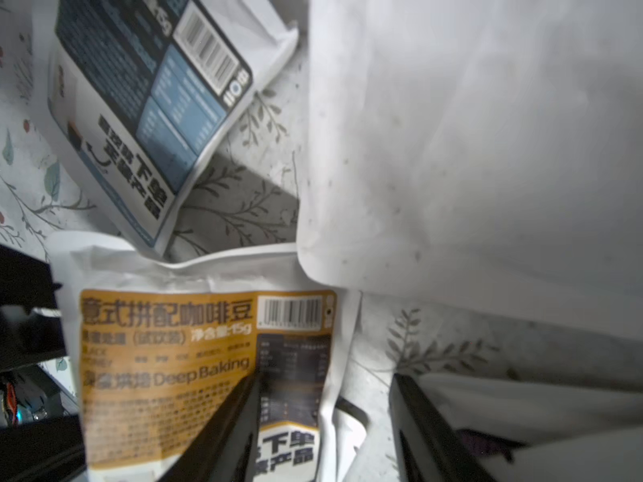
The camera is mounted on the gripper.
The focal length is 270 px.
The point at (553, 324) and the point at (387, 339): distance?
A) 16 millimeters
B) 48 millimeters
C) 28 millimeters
B
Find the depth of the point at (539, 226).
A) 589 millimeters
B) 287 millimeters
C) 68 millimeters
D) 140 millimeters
C
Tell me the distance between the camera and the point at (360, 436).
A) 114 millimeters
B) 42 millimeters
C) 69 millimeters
A
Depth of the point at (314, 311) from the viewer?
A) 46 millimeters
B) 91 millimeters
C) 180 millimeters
B
